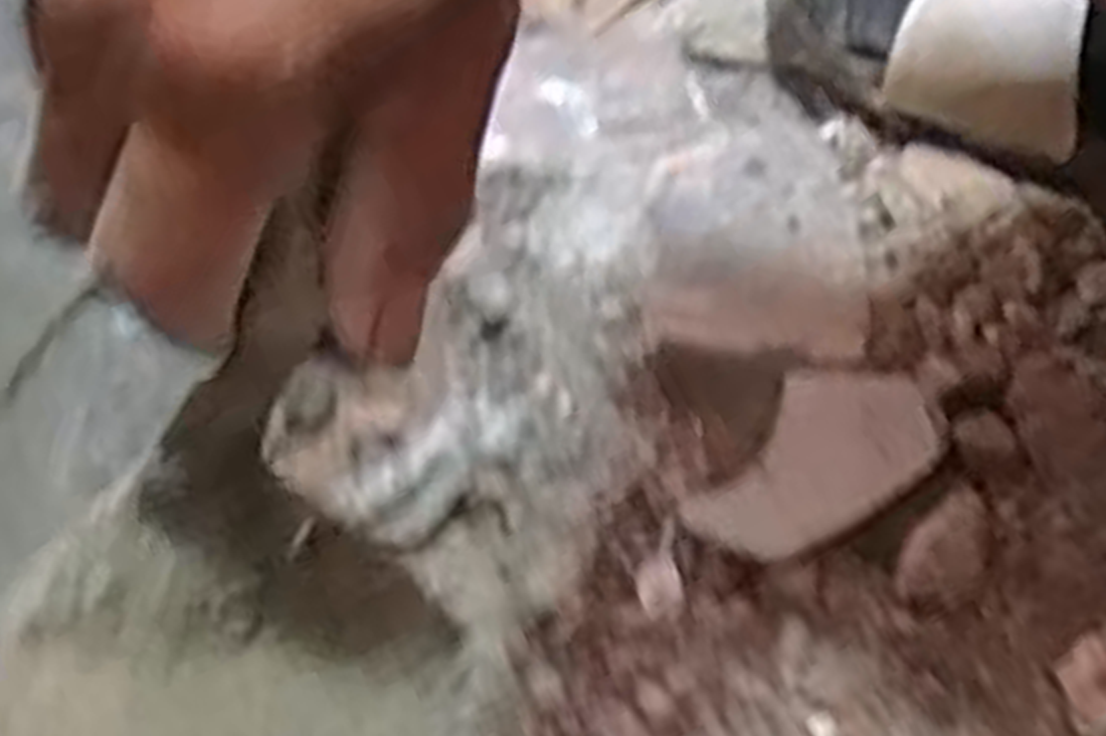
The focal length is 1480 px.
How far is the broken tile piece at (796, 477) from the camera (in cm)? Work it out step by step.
Endpoints: (904, 375), (751, 558)
Actual span: about 8.8 cm
Apparent span = sqrt((904 - 751)^2 + (558 - 375)^2) = 239 px
Depth = focal length * actual span / apparent span = 1480 * 8.8 / 239 = 54.5 cm
